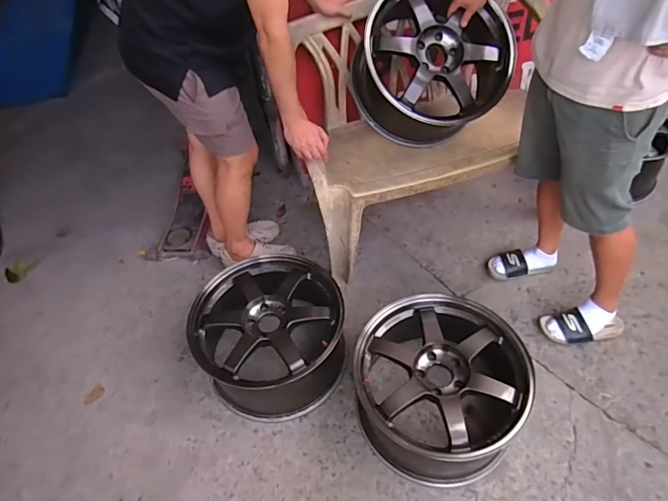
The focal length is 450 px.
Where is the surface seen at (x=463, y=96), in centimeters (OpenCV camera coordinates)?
(42.0, -49.9, 145.0)

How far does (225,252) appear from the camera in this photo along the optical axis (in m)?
1.883

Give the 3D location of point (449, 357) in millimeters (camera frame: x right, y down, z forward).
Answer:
(336, 311, 1299)

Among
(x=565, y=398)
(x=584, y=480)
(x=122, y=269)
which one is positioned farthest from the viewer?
(x=122, y=269)

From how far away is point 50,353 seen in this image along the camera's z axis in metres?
1.686

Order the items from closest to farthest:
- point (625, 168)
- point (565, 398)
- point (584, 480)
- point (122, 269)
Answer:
point (625, 168) < point (584, 480) < point (565, 398) < point (122, 269)

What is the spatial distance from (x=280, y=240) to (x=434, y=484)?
1.143 metres

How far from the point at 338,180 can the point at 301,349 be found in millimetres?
636

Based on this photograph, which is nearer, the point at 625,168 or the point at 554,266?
the point at 625,168

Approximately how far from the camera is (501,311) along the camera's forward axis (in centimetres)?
166.8

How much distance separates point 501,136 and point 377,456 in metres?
1.208

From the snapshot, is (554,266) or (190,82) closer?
(190,82)

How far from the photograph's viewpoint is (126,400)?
1.557 meters

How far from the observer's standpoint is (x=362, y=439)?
139.6 centimetres

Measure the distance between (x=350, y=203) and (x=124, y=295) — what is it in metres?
1.010

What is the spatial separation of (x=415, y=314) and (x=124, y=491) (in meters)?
1.033

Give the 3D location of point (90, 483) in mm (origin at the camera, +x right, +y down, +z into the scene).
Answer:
(-751, 721, 1385)

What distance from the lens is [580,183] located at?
1.252 metres

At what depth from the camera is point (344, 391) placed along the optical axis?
1.494 metres

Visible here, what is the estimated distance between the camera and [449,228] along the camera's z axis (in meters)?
1.941

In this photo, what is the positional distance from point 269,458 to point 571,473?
88.0 cm

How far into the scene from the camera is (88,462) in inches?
56.02

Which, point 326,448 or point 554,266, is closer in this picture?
point 326,448
